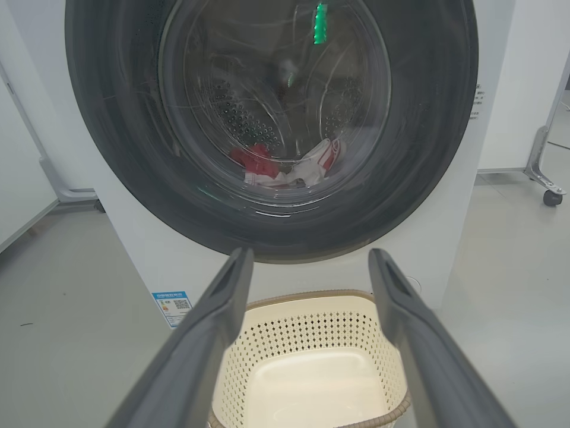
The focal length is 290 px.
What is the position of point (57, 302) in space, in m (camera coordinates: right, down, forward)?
(-0.541, 0.210, 0.724)

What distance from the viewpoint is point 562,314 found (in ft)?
1.769

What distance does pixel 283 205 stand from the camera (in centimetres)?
42.6

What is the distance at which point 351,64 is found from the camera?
0.370 metres

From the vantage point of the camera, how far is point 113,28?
12.86 inches

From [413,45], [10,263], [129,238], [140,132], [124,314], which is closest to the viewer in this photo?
[413,45]

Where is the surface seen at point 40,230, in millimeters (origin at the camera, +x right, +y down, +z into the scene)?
(-790, 56, 1000)

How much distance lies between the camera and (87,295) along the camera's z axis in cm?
73.2

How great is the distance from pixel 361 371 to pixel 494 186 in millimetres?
890

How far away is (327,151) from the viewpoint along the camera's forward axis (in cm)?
43.1

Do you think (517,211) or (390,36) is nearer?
(390,36)

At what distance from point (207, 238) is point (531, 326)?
0.652 metres

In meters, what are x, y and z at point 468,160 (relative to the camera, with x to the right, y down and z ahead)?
(0.259, -0.077, 0.386)

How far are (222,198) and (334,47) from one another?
0.247 meters

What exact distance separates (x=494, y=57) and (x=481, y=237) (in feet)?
1.927

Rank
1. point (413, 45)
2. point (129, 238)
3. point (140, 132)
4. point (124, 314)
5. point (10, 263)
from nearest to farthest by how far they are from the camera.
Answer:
point (413, 45) → point (140, 132) → point (129, 238) → point (124, 314) → point (10, 263)

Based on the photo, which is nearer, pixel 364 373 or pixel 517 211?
pixel 364 373

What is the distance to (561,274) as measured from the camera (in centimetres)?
62.5

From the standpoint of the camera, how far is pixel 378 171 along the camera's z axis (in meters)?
0.374

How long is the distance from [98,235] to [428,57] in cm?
100.6

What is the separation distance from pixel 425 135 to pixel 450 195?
0.450 feet

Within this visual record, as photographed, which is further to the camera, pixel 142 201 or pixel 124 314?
pixel 124 314

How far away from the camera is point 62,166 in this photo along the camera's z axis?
112.3 cm
